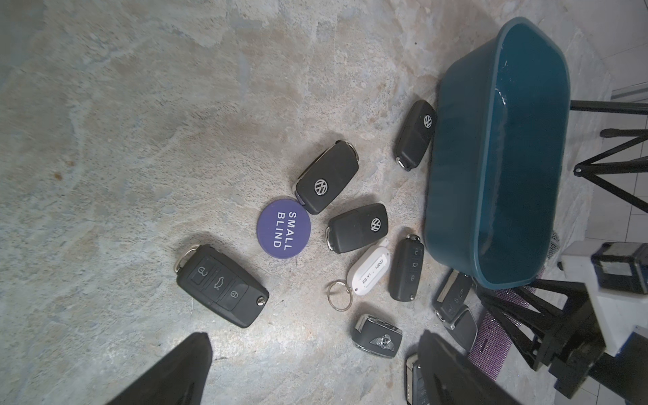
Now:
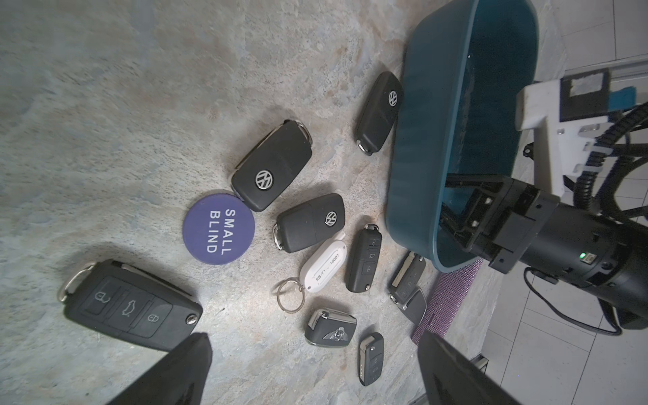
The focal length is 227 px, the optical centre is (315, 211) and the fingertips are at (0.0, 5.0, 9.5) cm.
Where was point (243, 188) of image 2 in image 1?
[304, 193]
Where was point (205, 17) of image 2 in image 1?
[282, 70]
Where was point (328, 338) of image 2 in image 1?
[375, 344]
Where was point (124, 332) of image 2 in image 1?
[213, 303]
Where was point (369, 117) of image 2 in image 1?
[406, 137]
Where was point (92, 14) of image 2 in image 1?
[215, 74]
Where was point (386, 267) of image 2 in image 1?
[430, 281]
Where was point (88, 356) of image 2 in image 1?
[183, 324]
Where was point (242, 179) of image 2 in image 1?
[303, 186]
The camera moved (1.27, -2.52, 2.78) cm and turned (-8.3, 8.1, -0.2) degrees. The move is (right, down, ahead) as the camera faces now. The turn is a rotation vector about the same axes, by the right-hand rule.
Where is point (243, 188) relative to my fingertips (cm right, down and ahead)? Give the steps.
Match in image 1: (304, 193)
Lens distortion: small
Without the rotation = (304, 193) rotated by (8.3, -8.1, 0.2) degrees = (271, 159)
Shift in y = 159 - 188 = -29 px
Pixels from centre = 159 - 211 = -52 px
Depth = (focal length * move down - pixels from centre * move ahead) / shift = (227 * (-2.52) - (-52) * 2.78) / (-29) = (-572.04 - (-144.56)) / (-29) = -427.48 / (-29) = 14.7 cm
Right of the camera = (x - centre x) * depth / focal length = (243 - 315) * 14.7 / 227 = -4.7 cm
Down from the camera = (y - centre y) * depth / focal length = (188 - 211) * 14.7 / 227 = -1.5 cm
Offset = (right, down, depth) - fingertips = (-4.7, -1.5, 14.7) - (0.0, 5.0, 9.5) = (-4.7, -6.5, 5.2) cm
Would closing now pinch that exact spot? no
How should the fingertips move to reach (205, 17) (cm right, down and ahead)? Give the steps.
Match in image 1: (282, 70)
Lens distortion: small
Without the rotation = (282, 70) rotated by (8.3, -8.1, 0.2) degrees = (243, 13)
Shift in x = 243 - 205 = 38 px
Pixels from centre = 243 - 315 = -72 px
Depth = (focal length * move right - pixels from centre * move ahead) / shift = (227 * 1.27 - (-72) * 2.78) / 38 = (288.29 - (-200.16)) / 38 = 488.45 / 38 = 12.9 cm
Right of the camera ≈ -6.2 cm
Down from the camera ≈ -10.4 cm
Offset = (right, down, depth) - fingertips = (-6.2, -10.4, 12.9) - (0.0, 5.0, 9.5) = (-6.2, -15.4, 3.4) cm
Would closing now pinch that exact spot? no
